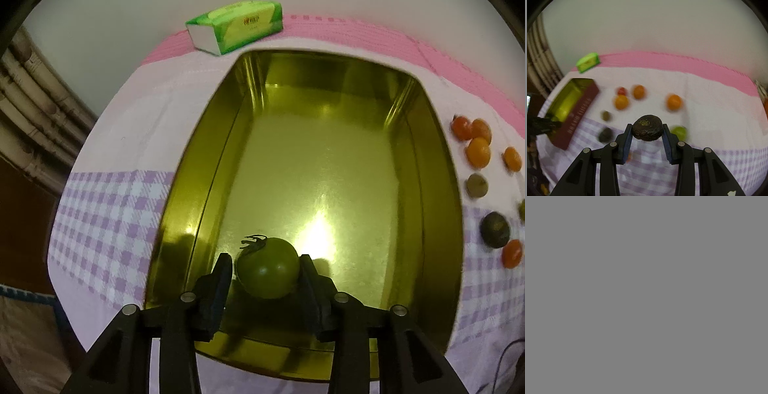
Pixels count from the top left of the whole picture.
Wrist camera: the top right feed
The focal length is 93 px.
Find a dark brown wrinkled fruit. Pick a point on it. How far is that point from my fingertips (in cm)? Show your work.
Where the fingertips would meet: at (647, 127), depth ≈ 12.9 cm
Dark brown wrinkled fruit: at (647, 129), depth ≈ 9.8 cm
Forward = object depth - fingertip depth = 9.8 - 12.9 = -3.1 cm
Right of the fingertips ≈ 0.0 cm
Down from the fingertips ≈ -0.7 cm
Total distance = sqrt(forward^2 + right^2 + down^2) = sqrt((-3.1)^2 + 0.0^2 + (-0.7)^2) = 3.2 cm
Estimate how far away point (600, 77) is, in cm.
32.8
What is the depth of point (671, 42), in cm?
34.7
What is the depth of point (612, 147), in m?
0.070
